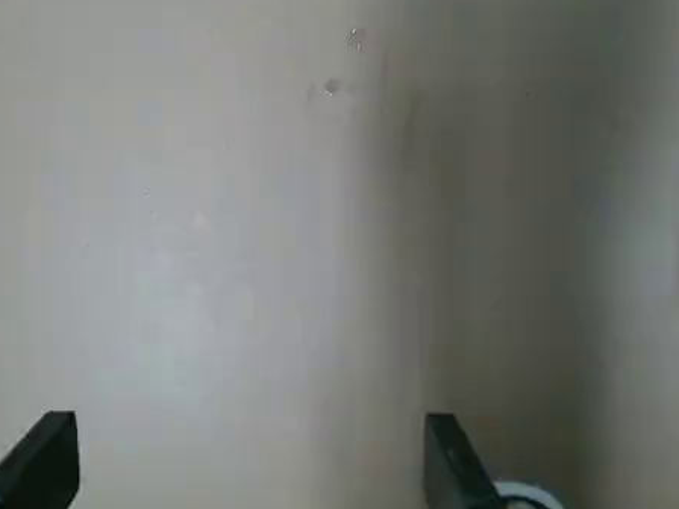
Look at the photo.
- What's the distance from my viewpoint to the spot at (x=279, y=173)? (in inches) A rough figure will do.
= 23
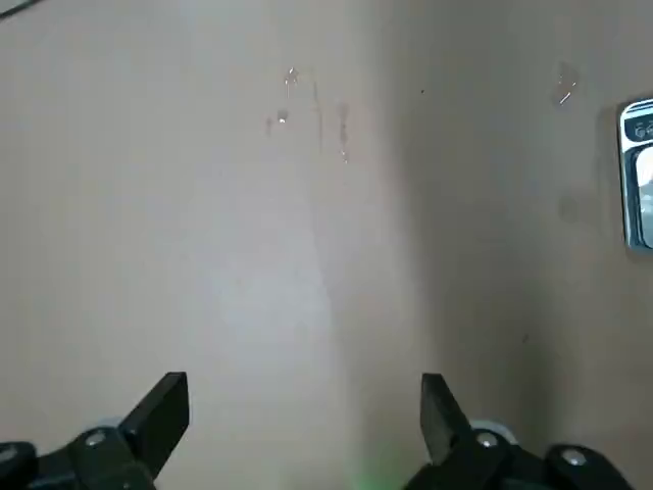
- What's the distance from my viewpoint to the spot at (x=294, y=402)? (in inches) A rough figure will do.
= 25
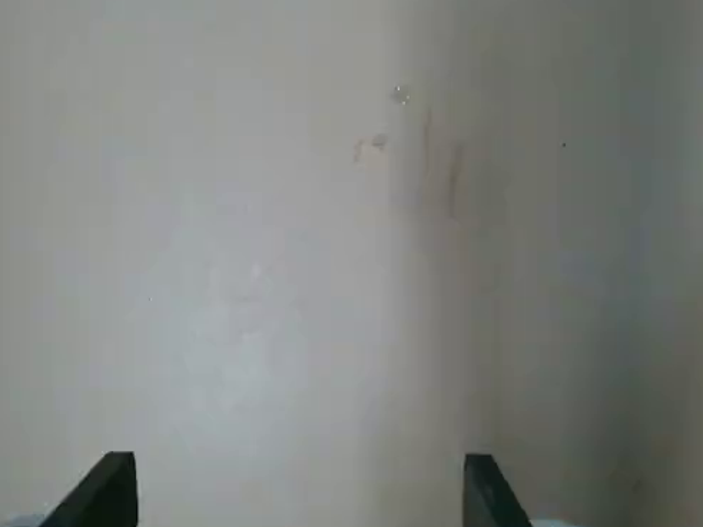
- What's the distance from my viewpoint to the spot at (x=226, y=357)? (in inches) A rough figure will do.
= 24
